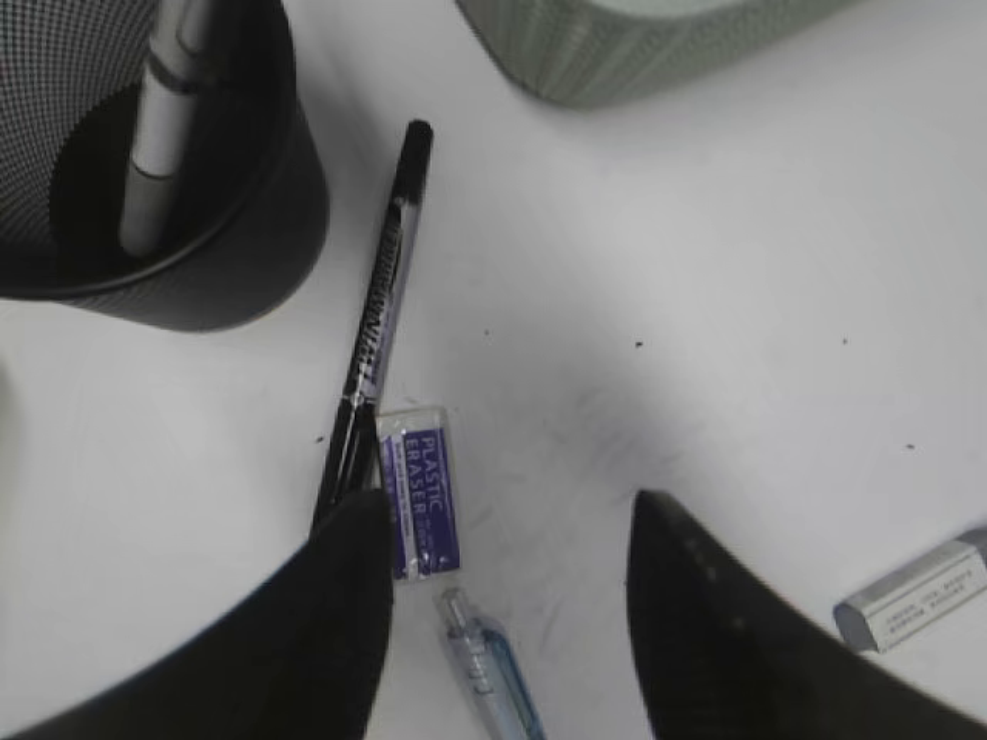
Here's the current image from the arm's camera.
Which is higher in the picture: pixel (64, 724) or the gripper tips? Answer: The gripper tips.
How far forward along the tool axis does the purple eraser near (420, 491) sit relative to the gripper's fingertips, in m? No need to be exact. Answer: 0.09 meters.
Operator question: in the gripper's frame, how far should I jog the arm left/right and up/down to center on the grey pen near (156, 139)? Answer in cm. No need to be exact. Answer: Left 8 centimeters / up 6 centimeters.
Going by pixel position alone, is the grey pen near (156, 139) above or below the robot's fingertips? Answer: Above.
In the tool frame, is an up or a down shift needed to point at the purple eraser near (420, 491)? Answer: Down.
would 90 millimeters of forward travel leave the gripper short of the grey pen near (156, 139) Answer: No.
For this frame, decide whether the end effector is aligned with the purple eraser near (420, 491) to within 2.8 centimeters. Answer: No.
